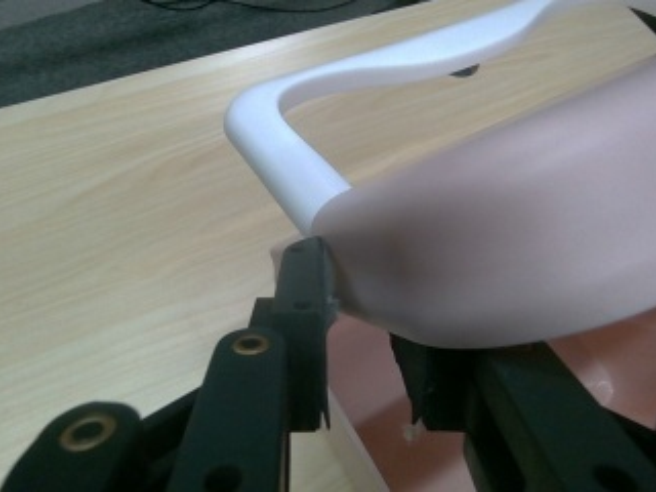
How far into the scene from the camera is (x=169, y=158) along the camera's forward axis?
369 mm

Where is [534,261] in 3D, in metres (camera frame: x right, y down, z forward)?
(0.029, 0.002, 0.063)

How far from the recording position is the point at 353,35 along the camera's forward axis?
1.489 ft

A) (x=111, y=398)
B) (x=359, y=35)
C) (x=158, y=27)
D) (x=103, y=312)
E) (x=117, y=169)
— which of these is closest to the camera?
(x=111, y=398)

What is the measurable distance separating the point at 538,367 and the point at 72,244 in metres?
0.344

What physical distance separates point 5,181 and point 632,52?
63.3 cm

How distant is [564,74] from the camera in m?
0.468

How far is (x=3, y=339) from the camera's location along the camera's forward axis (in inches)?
11.59

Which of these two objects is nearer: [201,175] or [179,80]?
[201,175]

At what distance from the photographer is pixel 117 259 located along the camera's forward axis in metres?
0.328

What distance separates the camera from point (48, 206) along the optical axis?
0.338m

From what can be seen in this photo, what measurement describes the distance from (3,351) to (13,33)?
1.314 metres

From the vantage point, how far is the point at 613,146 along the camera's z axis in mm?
58

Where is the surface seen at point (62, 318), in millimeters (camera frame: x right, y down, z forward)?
(-186, 51, 305)

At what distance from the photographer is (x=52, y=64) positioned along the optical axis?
1.190 meters

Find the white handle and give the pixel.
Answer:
(292, 154)

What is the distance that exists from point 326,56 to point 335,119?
0.258ft

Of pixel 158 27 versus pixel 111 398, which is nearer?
pixel 111 398
